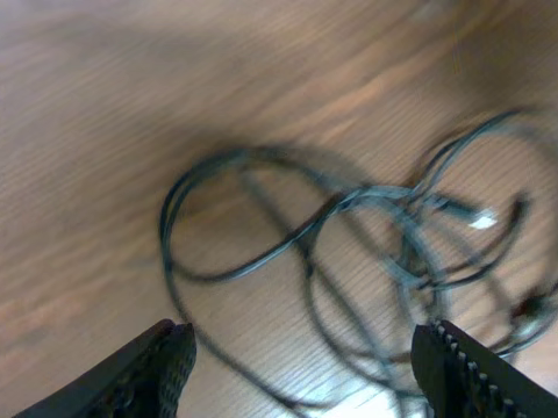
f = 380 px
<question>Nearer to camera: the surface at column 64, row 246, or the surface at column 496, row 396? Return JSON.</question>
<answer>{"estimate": "surface at column 496, row 396"}</answer>
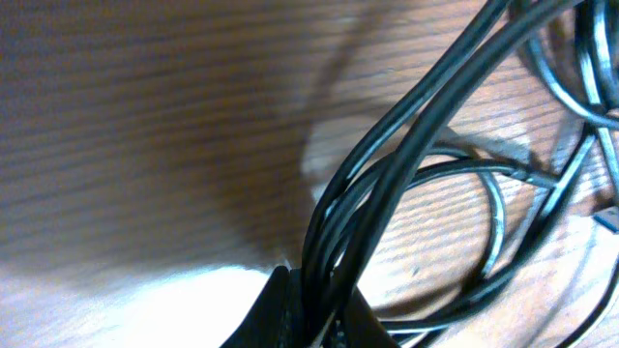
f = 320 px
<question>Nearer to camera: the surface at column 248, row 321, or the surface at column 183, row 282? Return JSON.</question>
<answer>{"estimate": "surface at column 248, row 321"}</answer>
